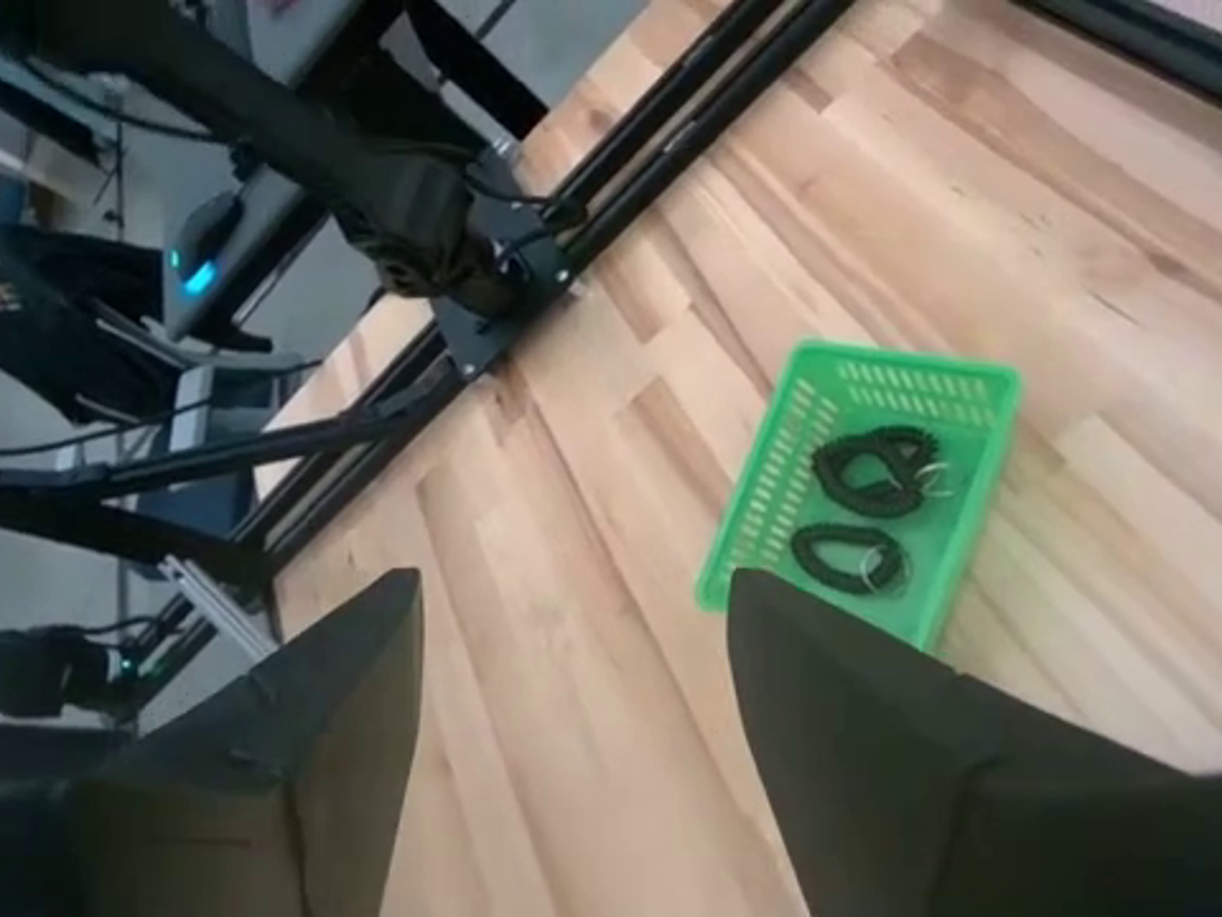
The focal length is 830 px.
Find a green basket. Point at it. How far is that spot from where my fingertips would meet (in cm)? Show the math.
Where the fingertips would meet: at (584, 603), depth: about 10.9 cm
Green basket: at (854, 390), depth: about 44.7 cm
Ahead = object depth - fingertip depth = 44.7 - 10.9 = 33.8 cm
Right of the fingertips: about 18.0 cm
Down from the fingertips: about -5.8 cm
Total distance = sqrt(ahead^2 + right^2 + down^2) = sqrt(33.8^2 + 18.0^2 + (-5.8)^2) = 38.7 cm
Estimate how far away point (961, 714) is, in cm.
6.7
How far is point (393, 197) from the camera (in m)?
0.564
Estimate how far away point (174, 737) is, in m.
0.062
